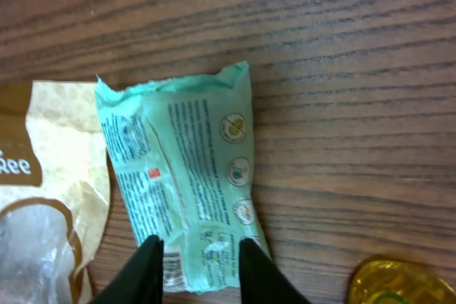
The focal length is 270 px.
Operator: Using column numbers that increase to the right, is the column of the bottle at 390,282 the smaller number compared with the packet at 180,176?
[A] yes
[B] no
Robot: B
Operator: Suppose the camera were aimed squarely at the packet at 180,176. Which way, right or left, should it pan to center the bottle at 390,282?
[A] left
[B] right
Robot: B
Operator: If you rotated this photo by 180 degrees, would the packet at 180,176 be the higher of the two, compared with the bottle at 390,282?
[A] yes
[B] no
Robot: B
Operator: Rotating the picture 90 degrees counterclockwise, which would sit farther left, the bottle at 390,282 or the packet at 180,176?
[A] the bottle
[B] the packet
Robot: B
